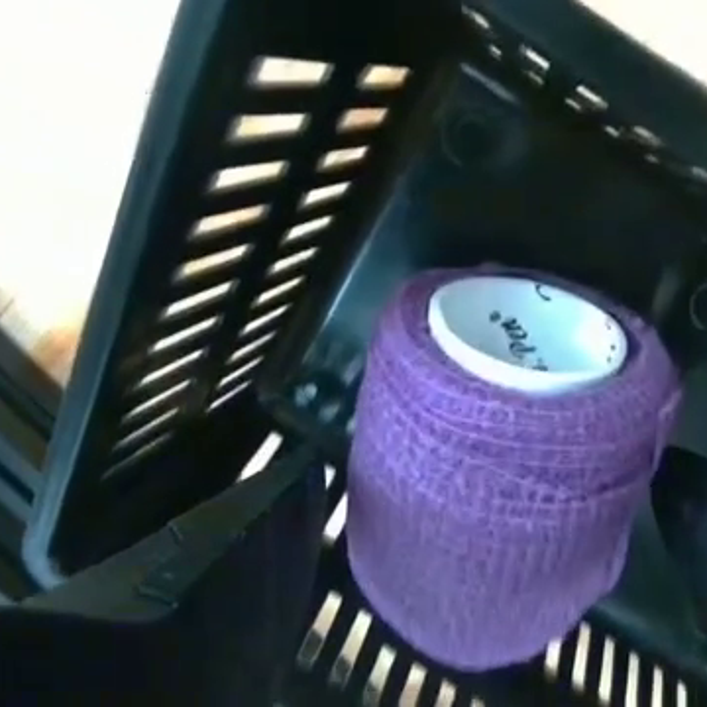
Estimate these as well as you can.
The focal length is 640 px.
### Give me the range from the camera to the basket. Answer in a sentence.
That's 92 mm.

### What distance is there between the purple roll seen at (509,468) and the basket seen at (254,236)? Tell me briefly.
49 mm or so.

### narrower than 20 mm, the purple roll?
Nope

### Estimate the distance from the camera to the purple roll. Tell me briefly.
Maybe 82 mm.

### From end to end, how long is the purple roll? Answer in a sentence.
It measures roughly 65 mm.

